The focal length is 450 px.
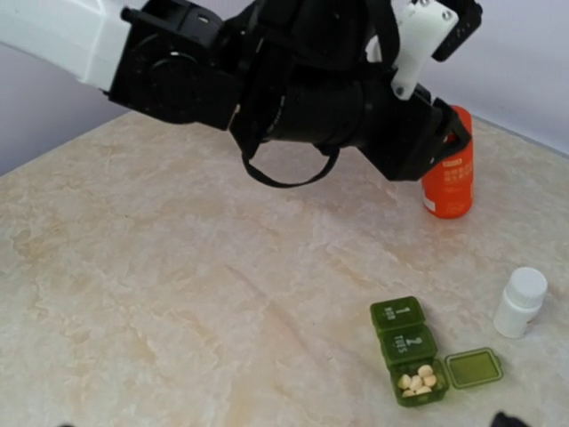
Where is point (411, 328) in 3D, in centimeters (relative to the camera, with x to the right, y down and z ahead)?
(10.3, 9.0, 34.2)

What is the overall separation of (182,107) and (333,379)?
0.232 metres

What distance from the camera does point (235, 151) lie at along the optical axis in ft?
1.977

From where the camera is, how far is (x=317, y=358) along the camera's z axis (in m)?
0.359

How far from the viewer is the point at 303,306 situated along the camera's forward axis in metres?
0.401

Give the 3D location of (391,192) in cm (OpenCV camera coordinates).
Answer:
(12.6, -2.4, 50.3)

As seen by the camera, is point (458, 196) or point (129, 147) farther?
point (129, 147)

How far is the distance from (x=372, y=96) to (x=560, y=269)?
10.29 inches

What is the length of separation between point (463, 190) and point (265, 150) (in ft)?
0.882

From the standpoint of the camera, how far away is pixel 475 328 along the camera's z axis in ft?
1.181

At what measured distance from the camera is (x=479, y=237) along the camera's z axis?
1.431 ft

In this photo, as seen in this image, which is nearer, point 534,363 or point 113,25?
point 113,25

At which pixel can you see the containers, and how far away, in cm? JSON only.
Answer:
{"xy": [407, 334], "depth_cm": 33.8}

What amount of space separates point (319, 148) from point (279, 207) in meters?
0.185

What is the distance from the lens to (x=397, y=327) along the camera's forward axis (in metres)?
0.344

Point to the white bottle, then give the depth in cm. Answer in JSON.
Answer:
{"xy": [520, 302], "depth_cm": 31.9}

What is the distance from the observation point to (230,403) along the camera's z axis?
1.106 feet

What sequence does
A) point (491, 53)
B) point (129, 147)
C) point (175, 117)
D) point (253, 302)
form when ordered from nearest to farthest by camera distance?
1. point (175, 117)
2. point (253, 302)
3. point (491, 53)
4. point (129, 147)

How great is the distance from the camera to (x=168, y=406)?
33.9 cm
